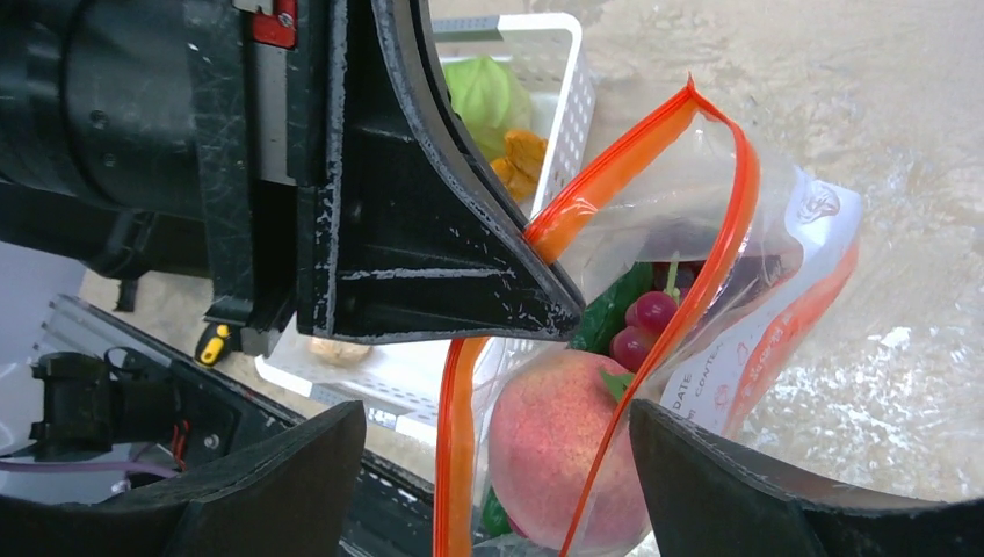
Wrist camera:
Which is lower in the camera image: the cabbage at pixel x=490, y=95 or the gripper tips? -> the gripper tips
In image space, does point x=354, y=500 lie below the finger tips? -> yes
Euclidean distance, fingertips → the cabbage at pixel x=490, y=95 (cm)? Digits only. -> 26.7
